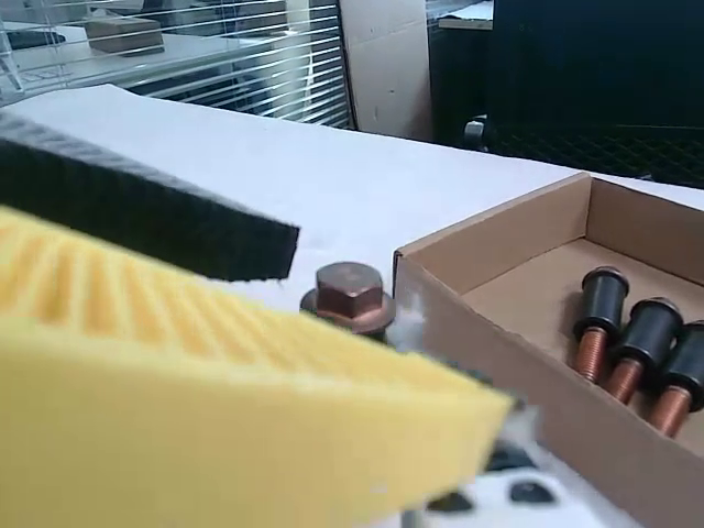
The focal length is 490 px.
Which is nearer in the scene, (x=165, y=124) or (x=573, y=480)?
(x=573, y=480)

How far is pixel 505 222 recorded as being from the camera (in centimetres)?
27.3

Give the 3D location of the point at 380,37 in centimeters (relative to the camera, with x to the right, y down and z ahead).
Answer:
(4.3, -60.2, 132.2)

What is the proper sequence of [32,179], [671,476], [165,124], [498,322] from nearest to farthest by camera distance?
[32,179]
[671,476]
[498,322]
[165,124]

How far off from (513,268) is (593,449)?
0.126 m

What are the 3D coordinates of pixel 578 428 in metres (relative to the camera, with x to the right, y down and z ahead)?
(0.077, 0.059, 0.180)

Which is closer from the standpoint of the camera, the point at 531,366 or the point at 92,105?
the point at 531,366

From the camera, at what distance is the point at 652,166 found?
657 mm

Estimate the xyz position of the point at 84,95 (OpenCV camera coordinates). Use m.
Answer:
(-0.409, -0.248, 0.728)

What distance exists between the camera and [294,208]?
384mm

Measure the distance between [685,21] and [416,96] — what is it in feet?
3.184

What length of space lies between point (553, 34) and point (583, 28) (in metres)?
0.036

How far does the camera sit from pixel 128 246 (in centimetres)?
9.9

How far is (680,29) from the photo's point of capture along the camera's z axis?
57.9 centimetres

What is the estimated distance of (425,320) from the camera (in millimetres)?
231

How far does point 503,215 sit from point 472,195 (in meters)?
0.128

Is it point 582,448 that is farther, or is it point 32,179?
point 582,448

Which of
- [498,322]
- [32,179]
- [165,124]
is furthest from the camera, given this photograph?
[165,124]

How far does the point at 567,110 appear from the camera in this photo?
682 mm

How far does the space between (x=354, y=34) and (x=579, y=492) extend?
1278mm

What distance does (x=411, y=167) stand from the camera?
44.9 centimetres

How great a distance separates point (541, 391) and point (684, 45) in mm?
592

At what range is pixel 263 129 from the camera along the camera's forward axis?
0.568 meters
